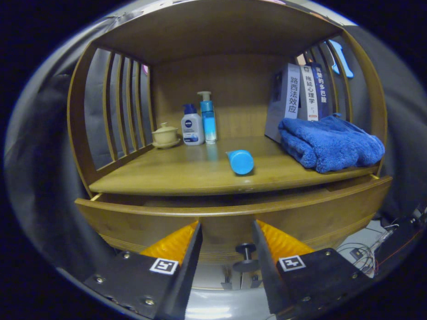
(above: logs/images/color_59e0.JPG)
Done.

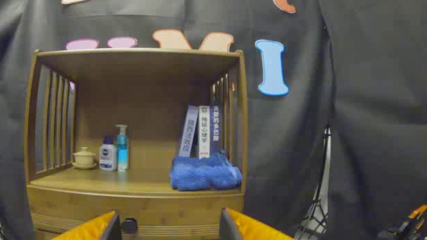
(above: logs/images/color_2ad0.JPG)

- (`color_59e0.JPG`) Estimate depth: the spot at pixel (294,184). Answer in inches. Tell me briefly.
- It's 6.5in away.
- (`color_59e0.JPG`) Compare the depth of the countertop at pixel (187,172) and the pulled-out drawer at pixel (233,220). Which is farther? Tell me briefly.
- The countertop, by depth.
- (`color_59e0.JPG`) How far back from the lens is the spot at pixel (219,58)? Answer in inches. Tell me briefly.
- The spot at pixel (219,58) sits about 16.5in away.
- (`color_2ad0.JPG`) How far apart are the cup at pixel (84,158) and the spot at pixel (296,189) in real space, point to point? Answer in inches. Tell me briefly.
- Estimated: 40.4in.
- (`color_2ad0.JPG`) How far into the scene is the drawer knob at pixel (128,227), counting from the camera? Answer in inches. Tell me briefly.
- It's 16.3in away.
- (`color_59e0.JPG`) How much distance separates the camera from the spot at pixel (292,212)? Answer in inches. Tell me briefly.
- The depth is 4.9in.
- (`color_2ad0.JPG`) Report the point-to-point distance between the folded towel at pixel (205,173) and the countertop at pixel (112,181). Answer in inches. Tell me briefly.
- It's about 10.4in.
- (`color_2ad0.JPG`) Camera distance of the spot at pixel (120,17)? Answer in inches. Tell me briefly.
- Roughly 34.2in from the viewpoint.
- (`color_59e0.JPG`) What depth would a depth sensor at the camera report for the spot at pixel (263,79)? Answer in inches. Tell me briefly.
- Close to 17.3in.
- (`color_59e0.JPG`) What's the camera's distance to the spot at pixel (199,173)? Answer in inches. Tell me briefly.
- Looks like 8.9in.
